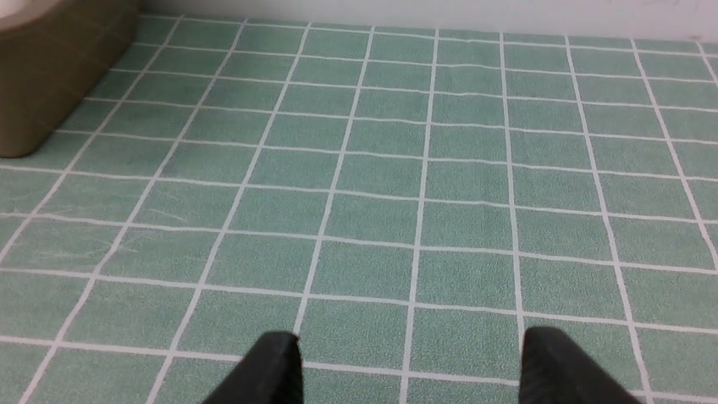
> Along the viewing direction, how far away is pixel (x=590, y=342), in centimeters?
32.2
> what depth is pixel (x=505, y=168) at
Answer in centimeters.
42.5
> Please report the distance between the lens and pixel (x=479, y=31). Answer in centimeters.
57.3
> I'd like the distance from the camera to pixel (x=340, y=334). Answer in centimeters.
32.4
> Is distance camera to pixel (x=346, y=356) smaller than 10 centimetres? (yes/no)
No.
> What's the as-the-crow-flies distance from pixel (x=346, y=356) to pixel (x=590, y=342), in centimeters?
10.3
